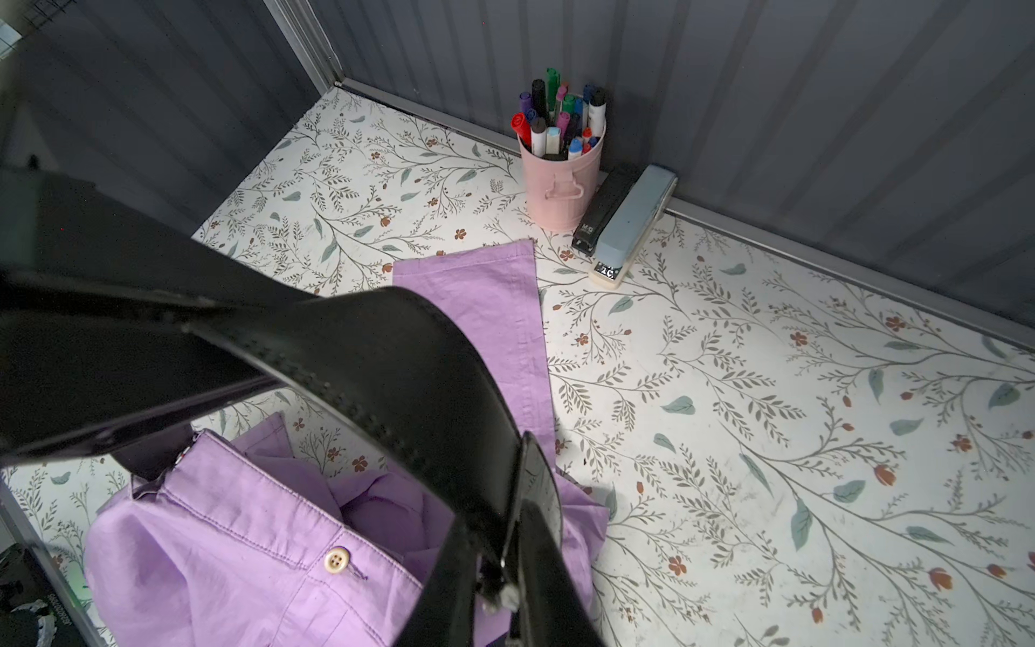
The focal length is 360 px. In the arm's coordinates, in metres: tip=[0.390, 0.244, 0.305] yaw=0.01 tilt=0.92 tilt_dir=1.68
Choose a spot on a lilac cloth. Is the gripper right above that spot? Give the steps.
Lilac cloth: at (206, 553)
Spot straight below the gripper: (504, 524)
Error right in the image ~ -0.220 m
Error up in the image ~ -0.025 m
Image right, in the arm's axes = (cos(yaw), sin(yaw)) = (cos(0.01), sin(0.01)) = (1.000, 0.010)
Image up, in the arm's axes = (-sin(yaw), cos(yaw)) = (-0.010, 1.000)
Move = error right * image right + error up * image up = -0.220 * (1.000, 0.010) + (-0.025) * (-0.010, 1.000) = (-0.220, -0.027) m
Goal = tip + move = (0.390, 0.244) + (-0.220, -0.027) = (0.170, 0.217) m
Length of the move = sqrt((-0.220)**2 + (-0.027)**2) = 0.222 m
Lined up (within 0.02 m)? 0.222 >= 0.02, so no
